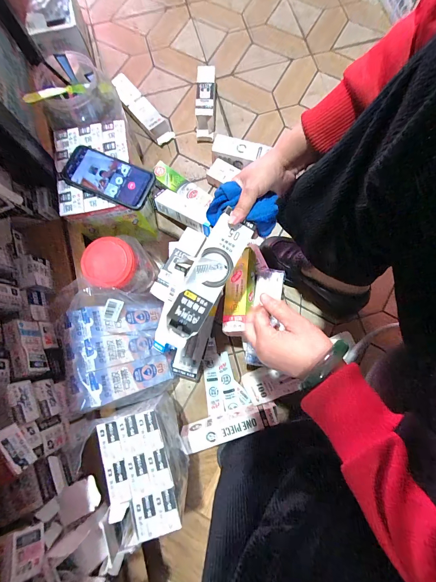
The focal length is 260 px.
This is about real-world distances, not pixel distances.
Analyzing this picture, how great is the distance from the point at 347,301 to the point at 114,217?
52.5cm

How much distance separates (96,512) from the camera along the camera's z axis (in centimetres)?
35.2

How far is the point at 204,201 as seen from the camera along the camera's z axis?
2.042 ft

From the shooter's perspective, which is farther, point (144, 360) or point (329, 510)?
point (144, 360)

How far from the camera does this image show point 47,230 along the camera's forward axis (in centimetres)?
52.0

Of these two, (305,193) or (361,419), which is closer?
(361,419)

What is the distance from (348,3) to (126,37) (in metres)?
0.65

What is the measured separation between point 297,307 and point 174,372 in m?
0.31

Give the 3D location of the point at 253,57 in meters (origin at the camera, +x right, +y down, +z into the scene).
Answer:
(0.101, -0.658, 0.745)

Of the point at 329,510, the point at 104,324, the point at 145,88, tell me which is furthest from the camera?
the point at 145,88

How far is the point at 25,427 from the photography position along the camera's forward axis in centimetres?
34.9

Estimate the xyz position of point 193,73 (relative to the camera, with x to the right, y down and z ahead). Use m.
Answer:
(-0.070, -0.615, 0.749)

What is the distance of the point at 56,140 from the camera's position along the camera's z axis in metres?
0.51

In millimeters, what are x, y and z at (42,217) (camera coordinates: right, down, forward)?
(-339, -141, 510)

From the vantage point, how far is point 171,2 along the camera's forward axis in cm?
80.0

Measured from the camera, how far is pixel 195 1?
2.618 feet

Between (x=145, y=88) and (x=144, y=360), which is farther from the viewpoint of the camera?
(x=145, y=88)

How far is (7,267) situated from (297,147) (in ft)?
1.60

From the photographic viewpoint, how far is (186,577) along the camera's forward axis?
507mm

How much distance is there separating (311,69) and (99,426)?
978 millimetres

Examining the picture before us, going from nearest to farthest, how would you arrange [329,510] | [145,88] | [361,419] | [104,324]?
1. [361,419]
2. [329,510]
3. [104,324]
4. [145,88]

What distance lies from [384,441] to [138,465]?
325 mm

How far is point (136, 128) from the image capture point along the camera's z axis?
71.3 cm
